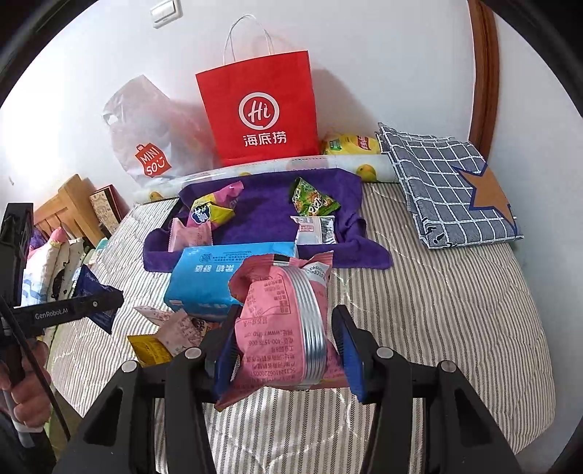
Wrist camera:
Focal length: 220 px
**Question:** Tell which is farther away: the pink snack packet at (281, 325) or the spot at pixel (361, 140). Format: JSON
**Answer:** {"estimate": "spot at pixel (361, 140)"}

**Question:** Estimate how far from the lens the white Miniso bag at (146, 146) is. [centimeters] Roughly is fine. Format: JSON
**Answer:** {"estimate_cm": 40}

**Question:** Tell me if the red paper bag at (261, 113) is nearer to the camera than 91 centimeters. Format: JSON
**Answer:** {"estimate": true}

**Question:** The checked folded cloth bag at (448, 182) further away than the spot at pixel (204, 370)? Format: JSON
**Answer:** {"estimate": true}

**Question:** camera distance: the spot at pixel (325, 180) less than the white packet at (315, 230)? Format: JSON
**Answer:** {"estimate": false}

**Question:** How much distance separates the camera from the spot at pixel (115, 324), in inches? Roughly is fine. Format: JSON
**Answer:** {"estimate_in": 11}

